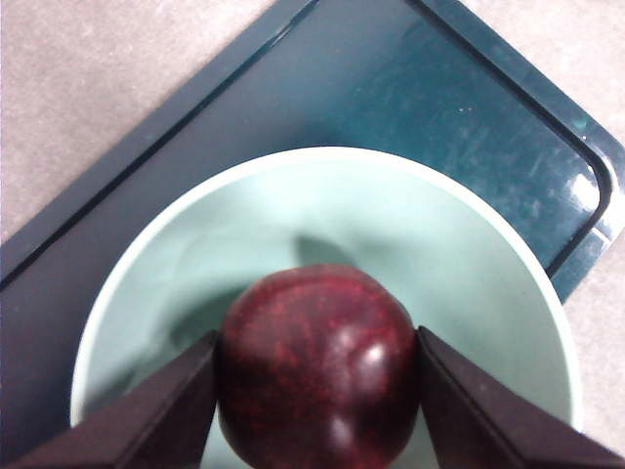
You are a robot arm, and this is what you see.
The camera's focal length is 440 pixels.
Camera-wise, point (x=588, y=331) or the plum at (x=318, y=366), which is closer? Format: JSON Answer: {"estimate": "plum at (x=318, y=366)"}
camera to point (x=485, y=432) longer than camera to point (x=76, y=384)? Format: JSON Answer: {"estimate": false}
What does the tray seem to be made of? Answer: Smooth, glossy plastic
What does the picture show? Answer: A round, dark red plum-like fruit is between black gripper fingers over a pale green bowl, with a dark tray on a speckled light surface.
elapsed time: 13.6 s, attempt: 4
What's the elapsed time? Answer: 13.6 s
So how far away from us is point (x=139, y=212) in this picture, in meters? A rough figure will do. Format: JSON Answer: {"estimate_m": 0.17}
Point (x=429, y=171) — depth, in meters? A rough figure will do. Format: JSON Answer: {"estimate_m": 0.12}
